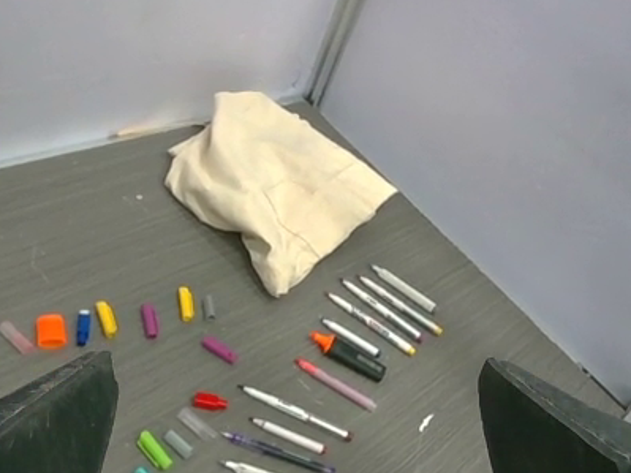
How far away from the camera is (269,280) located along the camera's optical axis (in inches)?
29.37

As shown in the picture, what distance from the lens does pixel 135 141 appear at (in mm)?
881

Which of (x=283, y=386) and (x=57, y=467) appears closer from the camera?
(x=57, y=467)

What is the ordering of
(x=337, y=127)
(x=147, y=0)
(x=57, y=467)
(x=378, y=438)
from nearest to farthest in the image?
(x=57, y=467) → (x=378, y=438) → (x=147, y=0) → (x=337, y=127)

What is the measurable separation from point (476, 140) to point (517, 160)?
0.072m

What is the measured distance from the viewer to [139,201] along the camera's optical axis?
2.634ft

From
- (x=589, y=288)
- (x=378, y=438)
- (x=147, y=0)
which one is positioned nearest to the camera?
(x=378, y=438)

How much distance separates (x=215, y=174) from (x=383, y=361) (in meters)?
0.319

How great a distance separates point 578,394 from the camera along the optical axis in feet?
2.702

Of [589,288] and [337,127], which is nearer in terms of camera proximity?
[589,288]

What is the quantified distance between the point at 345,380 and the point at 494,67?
0.492m

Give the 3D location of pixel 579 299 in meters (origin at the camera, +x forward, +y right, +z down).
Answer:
(0.898, 0.383, 0.092)

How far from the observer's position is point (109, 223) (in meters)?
0.761

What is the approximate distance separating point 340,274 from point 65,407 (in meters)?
0.725

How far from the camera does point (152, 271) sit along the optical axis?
2.397 ft

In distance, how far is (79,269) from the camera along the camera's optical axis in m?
0.698

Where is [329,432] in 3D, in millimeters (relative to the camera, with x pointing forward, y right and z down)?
(656, 15, 212)

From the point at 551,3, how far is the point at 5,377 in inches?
30.39

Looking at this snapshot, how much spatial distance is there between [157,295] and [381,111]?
20.83 inches

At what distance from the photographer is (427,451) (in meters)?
0.680

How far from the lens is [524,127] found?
886 millimetres

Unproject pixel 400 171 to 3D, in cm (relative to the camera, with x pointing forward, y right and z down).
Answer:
(106.1, 14.3, -10.7)
